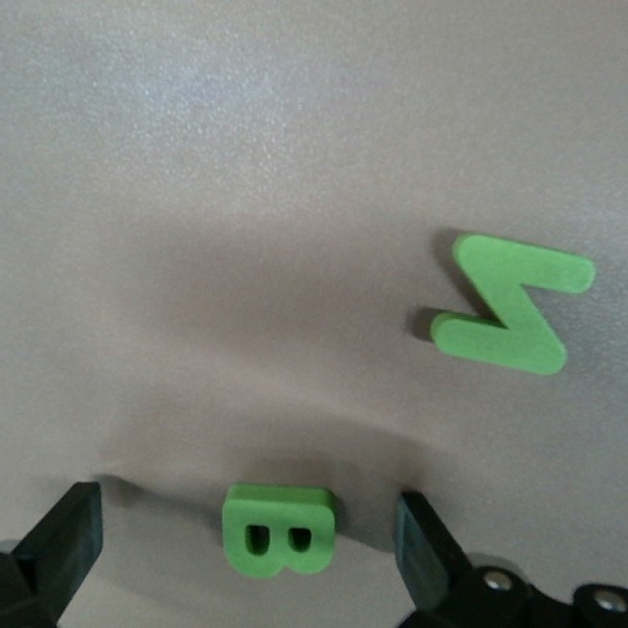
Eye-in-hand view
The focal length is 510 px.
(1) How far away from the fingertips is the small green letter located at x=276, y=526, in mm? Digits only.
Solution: 27
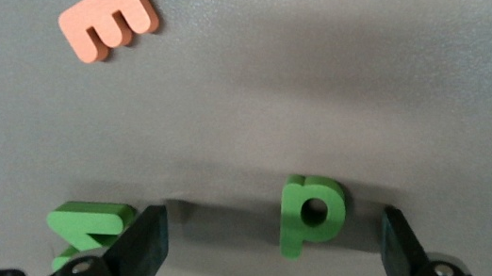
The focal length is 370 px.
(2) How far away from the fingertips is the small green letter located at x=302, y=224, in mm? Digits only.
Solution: 28
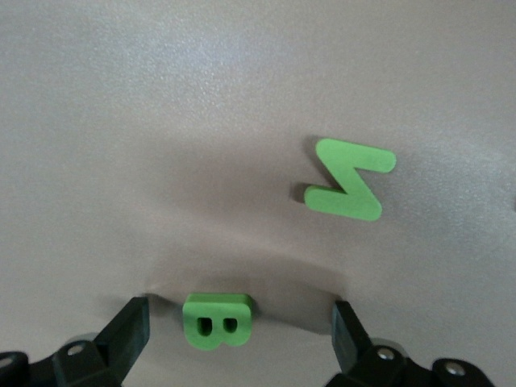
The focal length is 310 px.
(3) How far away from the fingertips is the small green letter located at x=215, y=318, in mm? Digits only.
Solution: 26
